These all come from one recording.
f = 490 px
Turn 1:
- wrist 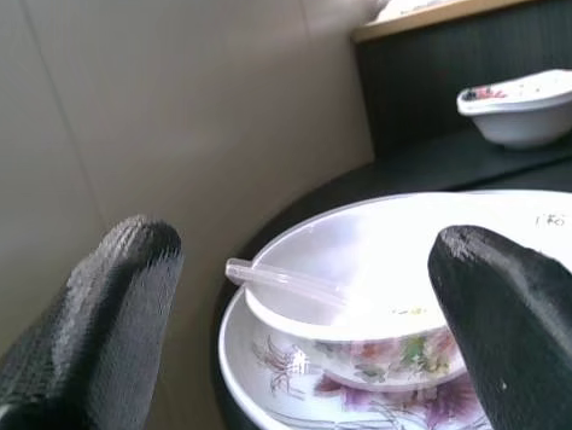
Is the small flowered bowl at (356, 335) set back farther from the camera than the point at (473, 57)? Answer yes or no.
No
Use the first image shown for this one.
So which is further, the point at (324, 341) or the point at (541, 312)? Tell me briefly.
The point at (324, 341), by depth.
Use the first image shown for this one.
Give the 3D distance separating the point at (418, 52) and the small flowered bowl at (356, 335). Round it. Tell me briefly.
About 67 centimetres, straight-line.
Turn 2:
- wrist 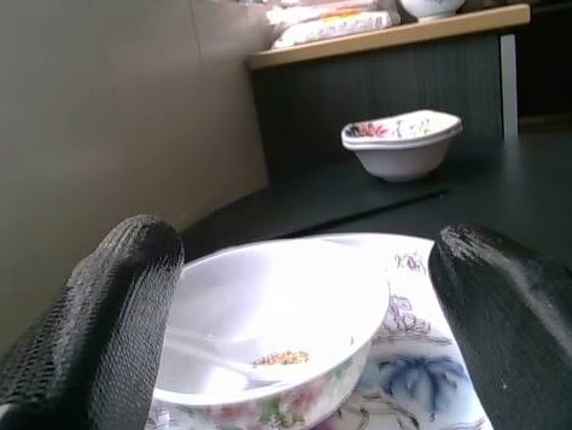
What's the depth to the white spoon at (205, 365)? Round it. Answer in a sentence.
The white spoon at (205, 365) sits about 26 centimetres away.
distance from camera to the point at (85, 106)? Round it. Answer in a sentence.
It's roughly 42 centimetres from the lens.
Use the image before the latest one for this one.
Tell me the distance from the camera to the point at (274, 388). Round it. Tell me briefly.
About 22 centimetres.
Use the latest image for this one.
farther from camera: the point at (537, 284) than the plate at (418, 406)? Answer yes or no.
No
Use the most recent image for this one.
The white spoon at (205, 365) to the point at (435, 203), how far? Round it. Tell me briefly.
About 31 centimetres apart.
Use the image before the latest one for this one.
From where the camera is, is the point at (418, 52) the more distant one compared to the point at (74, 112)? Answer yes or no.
Yes
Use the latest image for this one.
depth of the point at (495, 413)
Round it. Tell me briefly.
Approximately 8 centimetres.
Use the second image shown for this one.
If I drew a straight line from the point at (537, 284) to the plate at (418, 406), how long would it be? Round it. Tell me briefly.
About 18 centimetres, straight-line.
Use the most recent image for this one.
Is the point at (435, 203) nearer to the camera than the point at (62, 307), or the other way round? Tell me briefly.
Closer: the point at (62, 307)
